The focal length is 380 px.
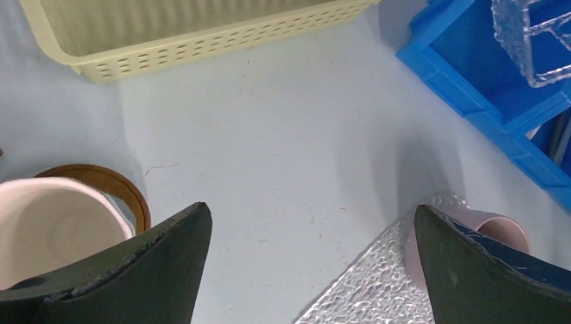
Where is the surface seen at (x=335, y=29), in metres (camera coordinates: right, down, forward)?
(0.055, -0.145, 0.408)

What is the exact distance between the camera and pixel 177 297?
11.5 cm

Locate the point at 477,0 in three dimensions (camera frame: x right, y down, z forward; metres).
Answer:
(0.252, -0.212, 0.472)

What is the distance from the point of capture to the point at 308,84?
1.289ft

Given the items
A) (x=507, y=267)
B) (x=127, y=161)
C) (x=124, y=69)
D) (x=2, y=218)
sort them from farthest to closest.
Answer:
(x=127, y=161) > (x=124, y=69) > (x=2, y=218) > (x=507, y=267)

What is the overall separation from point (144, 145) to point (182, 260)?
24.4 centimetres

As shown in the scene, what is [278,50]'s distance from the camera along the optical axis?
387mm

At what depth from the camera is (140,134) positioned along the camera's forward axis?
0.342 meters

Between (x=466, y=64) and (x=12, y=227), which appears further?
(x=466, y=64)

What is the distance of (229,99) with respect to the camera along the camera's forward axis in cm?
36.7

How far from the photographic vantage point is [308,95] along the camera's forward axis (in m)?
0.392

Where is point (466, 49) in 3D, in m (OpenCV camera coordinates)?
(0.229, -0.143, 0.457)

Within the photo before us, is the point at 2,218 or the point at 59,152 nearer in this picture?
the point at 2,218

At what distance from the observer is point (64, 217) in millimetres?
286

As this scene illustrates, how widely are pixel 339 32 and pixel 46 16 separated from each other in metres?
0.268

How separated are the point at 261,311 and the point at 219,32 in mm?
252

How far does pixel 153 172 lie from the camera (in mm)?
342

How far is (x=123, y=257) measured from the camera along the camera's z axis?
9.4cm

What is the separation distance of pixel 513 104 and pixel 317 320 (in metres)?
0.320

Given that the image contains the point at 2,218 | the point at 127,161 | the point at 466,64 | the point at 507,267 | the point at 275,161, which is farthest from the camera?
the point at 466,64

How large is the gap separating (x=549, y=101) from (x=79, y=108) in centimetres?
44.4

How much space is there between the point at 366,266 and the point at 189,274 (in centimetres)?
30.3

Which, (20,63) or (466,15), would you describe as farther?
(466,15)
